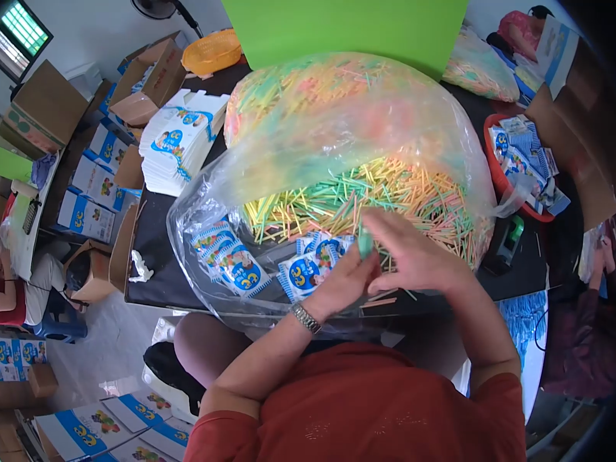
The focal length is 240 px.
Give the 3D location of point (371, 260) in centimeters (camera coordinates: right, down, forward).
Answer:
(9.1, 4.2, 33.0)

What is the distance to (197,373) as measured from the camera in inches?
14.02

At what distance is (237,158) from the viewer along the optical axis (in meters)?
0.39

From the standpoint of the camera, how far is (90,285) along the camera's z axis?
816 millimetres

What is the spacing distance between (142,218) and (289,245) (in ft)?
1.28

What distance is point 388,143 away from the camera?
411mm

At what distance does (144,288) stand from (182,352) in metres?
0.19

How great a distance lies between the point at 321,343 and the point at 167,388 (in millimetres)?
580

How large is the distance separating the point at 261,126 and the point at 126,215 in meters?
0.79

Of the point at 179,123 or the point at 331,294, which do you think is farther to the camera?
the point at 179,123

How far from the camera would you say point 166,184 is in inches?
19.65

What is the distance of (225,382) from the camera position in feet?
0.85

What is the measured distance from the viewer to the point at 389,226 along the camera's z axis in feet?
0.94

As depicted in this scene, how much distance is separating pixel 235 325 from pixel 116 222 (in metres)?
1.40

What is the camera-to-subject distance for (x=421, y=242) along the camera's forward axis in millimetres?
273

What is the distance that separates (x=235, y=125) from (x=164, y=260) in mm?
340

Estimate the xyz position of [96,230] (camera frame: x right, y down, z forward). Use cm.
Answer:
(-130.5, -1.7, 102.8)

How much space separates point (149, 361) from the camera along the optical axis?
516 millimetres

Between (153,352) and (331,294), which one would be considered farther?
(153,352)

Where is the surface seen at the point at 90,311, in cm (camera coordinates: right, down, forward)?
(-144.0, 53.7, 99.6)
